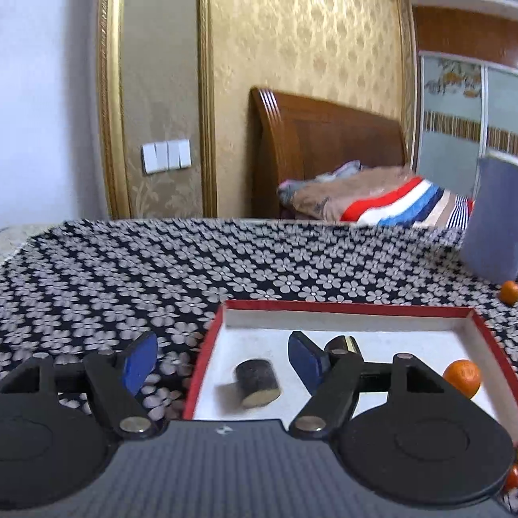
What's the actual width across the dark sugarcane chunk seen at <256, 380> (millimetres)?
Close to 32mm.
